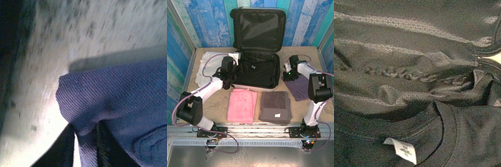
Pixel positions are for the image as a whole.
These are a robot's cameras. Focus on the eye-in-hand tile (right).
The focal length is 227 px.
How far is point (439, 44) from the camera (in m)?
0.318
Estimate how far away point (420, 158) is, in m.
0.266
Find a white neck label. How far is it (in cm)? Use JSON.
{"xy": [401, 149], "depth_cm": 24.1}
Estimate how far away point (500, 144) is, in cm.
30.6
